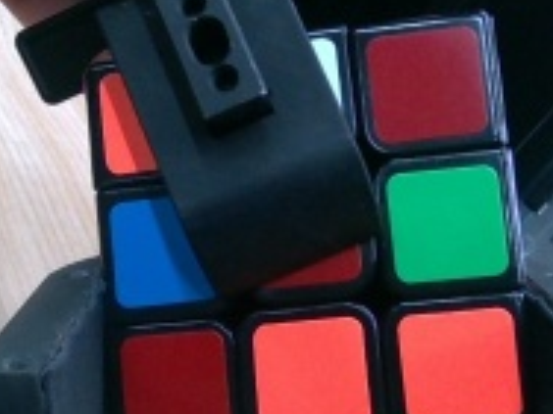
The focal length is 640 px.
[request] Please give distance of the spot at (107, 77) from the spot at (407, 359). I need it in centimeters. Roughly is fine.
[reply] 6 cm
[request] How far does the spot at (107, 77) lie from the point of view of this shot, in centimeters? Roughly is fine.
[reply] 10 cm
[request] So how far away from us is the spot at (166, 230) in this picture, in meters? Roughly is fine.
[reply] 0.08 m
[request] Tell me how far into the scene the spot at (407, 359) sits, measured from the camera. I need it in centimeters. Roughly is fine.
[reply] 8 cm
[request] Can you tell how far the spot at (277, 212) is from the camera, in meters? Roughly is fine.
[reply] 0.09 m
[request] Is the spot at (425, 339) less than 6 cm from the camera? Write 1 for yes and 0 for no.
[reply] 0
